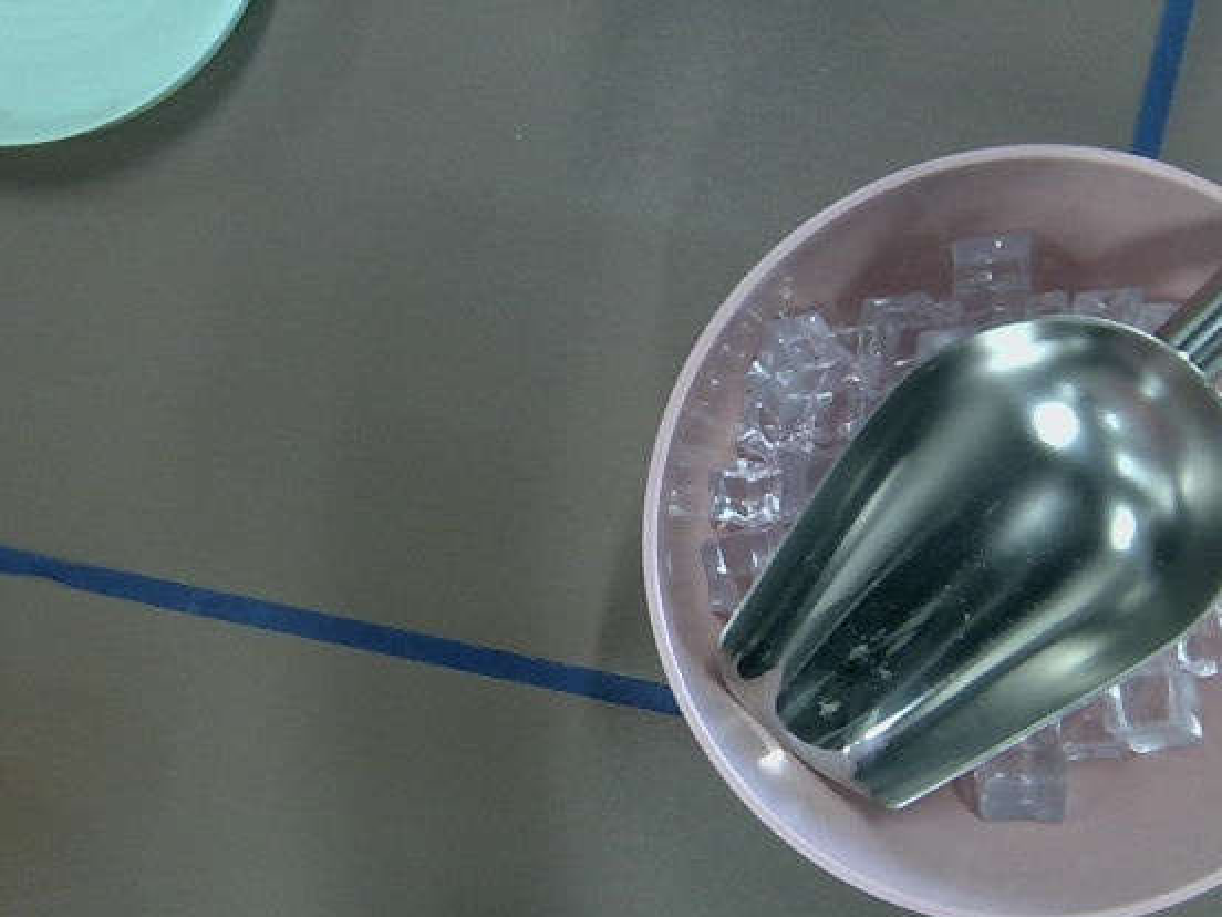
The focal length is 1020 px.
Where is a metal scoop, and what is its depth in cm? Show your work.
Pixel: (979, 552)
Endpoints: (957, 339), (1158, 652)
Apparent size = √((1158 - 957)² + (652 - 339)²) = 372 px
Real size ≈ 9.6 cm
Distance = focal length × real size / apparent size = 1020 × 9.6 / 372 = 26.3 cm
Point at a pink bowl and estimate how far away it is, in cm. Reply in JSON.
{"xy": [780, 763], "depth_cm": 29.7}
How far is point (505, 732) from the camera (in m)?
0.36
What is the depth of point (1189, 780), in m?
0.29
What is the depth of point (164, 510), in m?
0.36
